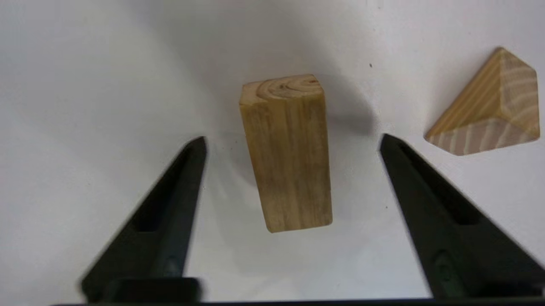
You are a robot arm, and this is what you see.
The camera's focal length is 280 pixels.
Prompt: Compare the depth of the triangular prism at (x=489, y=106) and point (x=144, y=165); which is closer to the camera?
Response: The triangular prism at (x=489, y=106) is closer.

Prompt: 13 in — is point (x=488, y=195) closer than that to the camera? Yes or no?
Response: Yes

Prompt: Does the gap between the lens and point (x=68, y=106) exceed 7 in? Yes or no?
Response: No

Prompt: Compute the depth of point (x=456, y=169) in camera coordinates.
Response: Point (x=456, y=169) sits about 6.0 in away.

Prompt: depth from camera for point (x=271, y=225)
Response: Point (x=271, y=225) sits about 4.8 in away.

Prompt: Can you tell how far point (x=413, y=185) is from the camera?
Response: Maybe 3.6 in.

